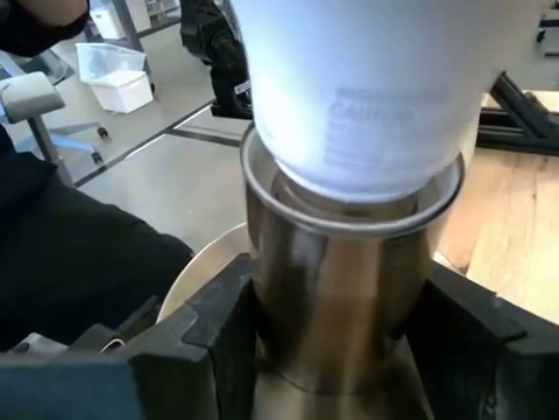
distance from the metal socket at (342, 291) to pixel (56, 372)	46 millimeters
measured distance pixel (190, 310) to pixel (292, 272)	20 millimeters
distance camera to the metal socket at (342, 291)	68 millimeters
pixel (387, 377) z-depth	90 millimeters
direct distance pixel (268, 72)–pixel (387, 377)	76 millimeters
pixel (190, 310) z distance from camera	71 millimeters
direct distance pixel (552, 301)–pixel (373, 151)	299 millimeters
